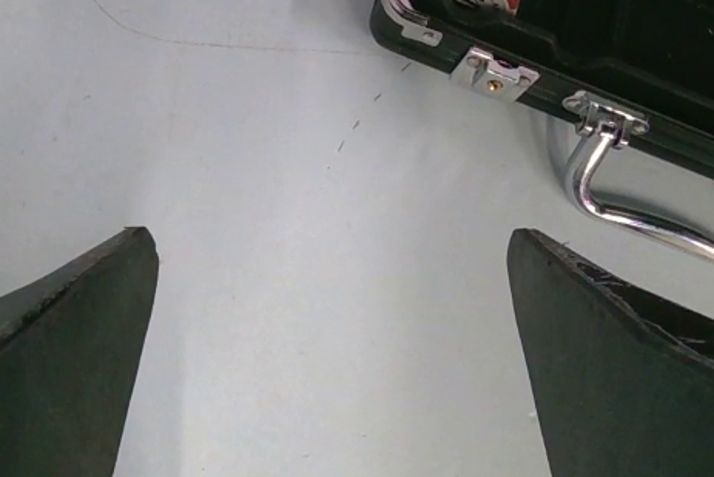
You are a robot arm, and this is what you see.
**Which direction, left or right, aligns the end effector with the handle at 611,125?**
right

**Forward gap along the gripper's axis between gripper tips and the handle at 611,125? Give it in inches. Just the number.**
3.5

